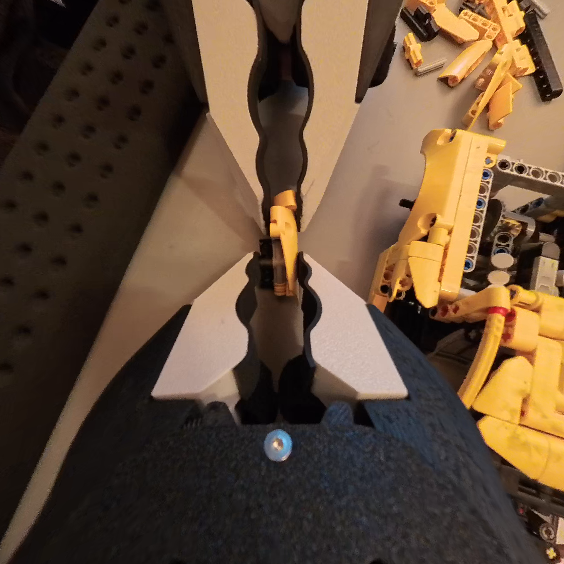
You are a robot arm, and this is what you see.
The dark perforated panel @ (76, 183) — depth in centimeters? 15 centimetres
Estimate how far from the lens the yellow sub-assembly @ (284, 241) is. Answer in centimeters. 13 centimetres
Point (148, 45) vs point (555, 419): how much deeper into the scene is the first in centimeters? 9 centimetres
